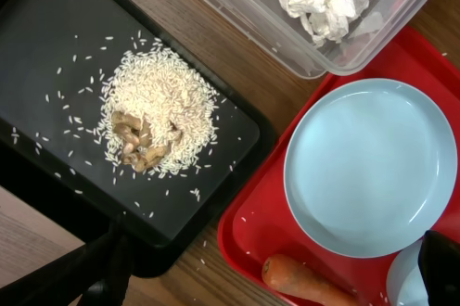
Operator: Based on this camera view, which vertical direction (up or down) moves the gripper away from the carrot?
Robot: up
Operator: Which side is the carrot on compared to the light blue plate at <371, 165> in the image, right or left?
Robot: left
Operator: The carrot remains still. In the picture, must the light blue plate at <371, 165> travel down or up to get to it?
Robot: down
Operator: Can you tell me whether moving the gripper 0.1 m forward would leave its fingertips short of the light blue plate at <371, 165>?
Robot: yes
